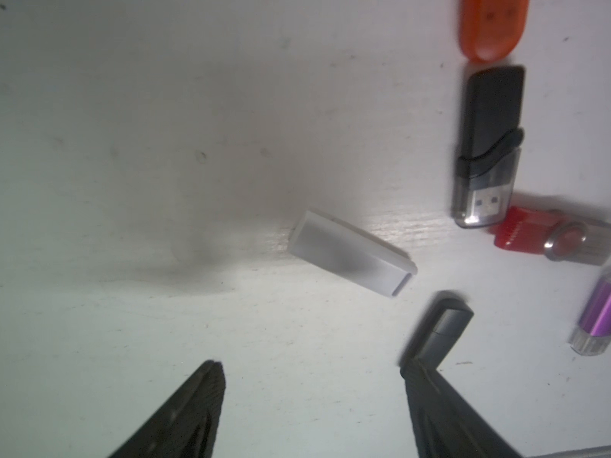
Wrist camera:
[request] Do I correct left or right to get aligned with the long translucent orange drive?
[reply] Right
[request] How far is the long translucent orange drive from where the picture was taken? Use cm.
[reply] 7.6 centimeters
